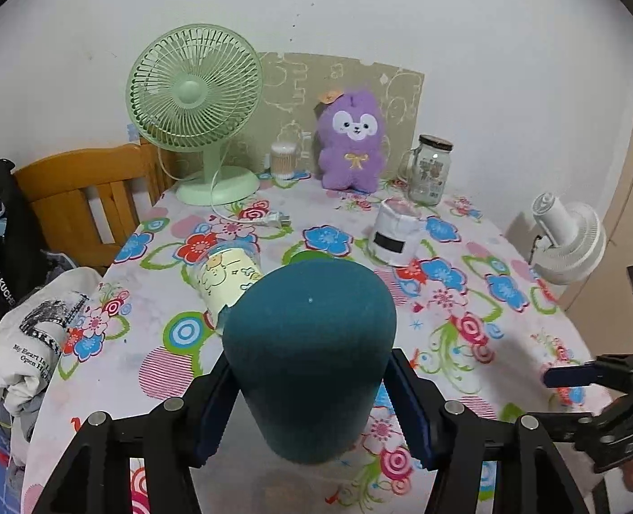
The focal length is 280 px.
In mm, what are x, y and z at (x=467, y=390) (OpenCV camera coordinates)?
(150, 128, 220)

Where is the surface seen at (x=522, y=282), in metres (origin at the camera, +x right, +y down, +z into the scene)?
(0.345, 0.035, 0.369)

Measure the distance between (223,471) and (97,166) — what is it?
2.328 ft

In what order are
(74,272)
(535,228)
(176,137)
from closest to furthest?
(176,137) → (74,272) → (535,228)

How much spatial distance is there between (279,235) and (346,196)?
0.20 m

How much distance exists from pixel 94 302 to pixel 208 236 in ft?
0.64

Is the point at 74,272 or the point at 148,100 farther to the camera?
the point at 74,272

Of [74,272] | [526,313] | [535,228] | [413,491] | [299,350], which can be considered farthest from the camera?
[535,228]

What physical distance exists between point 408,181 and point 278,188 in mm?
274

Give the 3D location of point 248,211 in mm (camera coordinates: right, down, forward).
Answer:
(-116, -79, 465)

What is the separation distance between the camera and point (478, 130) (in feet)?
1.93

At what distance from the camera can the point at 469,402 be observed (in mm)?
209

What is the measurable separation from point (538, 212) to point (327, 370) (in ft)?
2.76

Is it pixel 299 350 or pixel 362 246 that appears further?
pixel 362 246

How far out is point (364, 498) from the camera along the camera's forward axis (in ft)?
0.47

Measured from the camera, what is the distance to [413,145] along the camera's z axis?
61.5 cm

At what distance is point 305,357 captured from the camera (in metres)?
0.07

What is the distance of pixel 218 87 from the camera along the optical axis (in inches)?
12.99

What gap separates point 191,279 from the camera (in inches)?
12.53

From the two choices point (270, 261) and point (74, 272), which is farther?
point (74, 272)

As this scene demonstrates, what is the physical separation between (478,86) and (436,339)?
2.117ft

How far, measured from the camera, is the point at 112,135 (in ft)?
1.64

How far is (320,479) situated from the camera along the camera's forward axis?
6.12 inches
